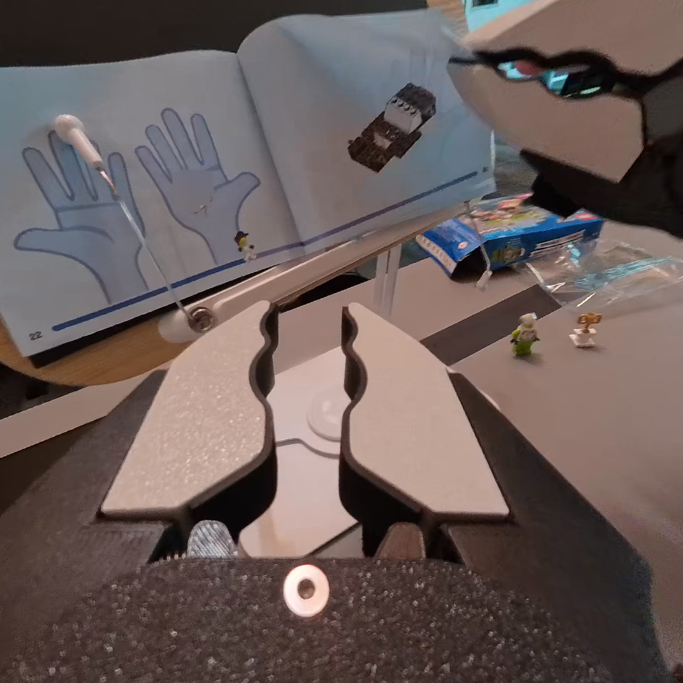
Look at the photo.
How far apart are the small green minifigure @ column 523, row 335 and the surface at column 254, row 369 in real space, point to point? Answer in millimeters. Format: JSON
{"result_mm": 329}
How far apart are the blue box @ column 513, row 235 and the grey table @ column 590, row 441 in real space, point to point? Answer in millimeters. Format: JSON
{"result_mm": 277}
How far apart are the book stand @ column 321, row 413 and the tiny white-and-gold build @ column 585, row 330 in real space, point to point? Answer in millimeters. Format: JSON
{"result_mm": 264}
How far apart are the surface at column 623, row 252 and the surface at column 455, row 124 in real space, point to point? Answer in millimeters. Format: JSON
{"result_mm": 370}
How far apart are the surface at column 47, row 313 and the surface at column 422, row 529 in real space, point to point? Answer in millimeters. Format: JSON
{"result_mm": 155}
